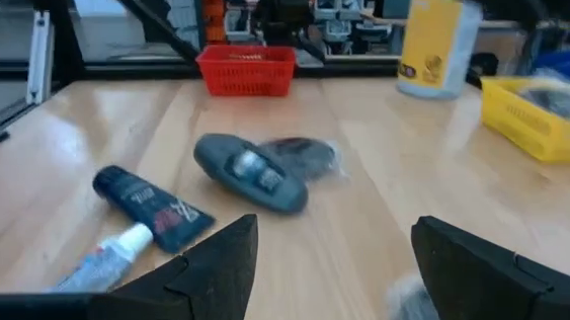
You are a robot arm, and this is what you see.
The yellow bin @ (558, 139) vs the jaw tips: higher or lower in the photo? Higher
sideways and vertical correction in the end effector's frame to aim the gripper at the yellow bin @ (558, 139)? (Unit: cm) 26.1 to the right, then 3.5 down
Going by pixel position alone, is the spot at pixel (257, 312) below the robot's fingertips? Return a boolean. True
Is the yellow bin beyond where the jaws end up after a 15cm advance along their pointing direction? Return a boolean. True
